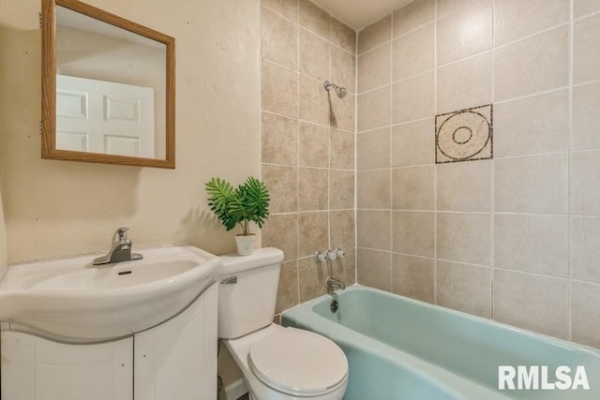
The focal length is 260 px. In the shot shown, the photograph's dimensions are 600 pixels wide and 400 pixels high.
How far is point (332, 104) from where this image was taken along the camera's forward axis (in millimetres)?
1827

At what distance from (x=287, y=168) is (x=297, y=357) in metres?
0.97

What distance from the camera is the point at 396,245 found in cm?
178

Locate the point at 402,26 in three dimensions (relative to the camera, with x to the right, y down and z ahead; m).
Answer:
(0.67, -1.13, 1.73)

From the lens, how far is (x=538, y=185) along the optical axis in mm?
1252

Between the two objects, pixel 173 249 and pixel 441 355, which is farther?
pixel 441 355

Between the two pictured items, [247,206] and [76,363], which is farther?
[247,206]

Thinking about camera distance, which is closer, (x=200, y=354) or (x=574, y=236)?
(x=200, y=354)

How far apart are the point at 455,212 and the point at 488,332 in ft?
2.07

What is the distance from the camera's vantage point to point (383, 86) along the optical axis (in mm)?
1835

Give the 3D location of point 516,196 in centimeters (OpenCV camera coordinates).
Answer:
(107, -2, 132)

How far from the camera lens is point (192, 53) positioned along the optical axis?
1.21 m

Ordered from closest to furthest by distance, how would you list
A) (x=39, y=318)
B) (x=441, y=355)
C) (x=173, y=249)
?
(x=39, y=318) < (x=173, y=249) < (x=441, y=355)

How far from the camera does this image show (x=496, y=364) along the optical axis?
130cm

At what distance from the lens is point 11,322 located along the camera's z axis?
635 millimetres

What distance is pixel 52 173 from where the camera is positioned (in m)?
0.91

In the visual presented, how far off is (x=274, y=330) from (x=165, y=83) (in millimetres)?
1212

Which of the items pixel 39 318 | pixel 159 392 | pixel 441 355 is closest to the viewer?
pixel 39 318

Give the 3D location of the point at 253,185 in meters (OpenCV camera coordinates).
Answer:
(-0.22, -0.07, 1.24)

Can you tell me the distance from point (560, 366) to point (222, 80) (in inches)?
79.5

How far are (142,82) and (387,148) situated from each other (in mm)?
1452

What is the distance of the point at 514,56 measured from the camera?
132cm

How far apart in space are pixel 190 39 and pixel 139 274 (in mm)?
1033
